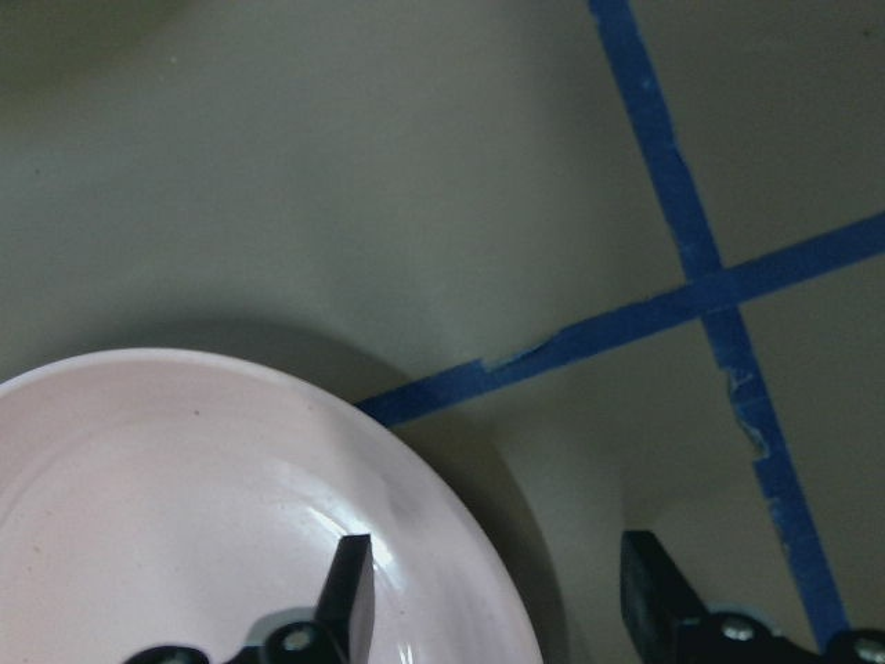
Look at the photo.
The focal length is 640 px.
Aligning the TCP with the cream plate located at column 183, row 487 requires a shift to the left.
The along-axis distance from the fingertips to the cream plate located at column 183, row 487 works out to 0.027 meters.
